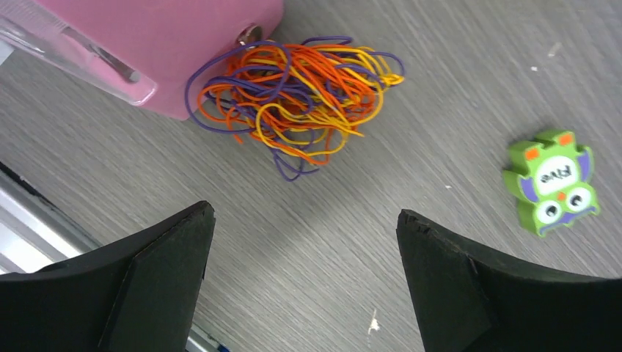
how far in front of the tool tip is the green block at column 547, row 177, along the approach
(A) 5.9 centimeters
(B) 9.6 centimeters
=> (A) 5.9 centimeters
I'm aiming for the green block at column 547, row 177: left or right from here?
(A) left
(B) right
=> (B) right
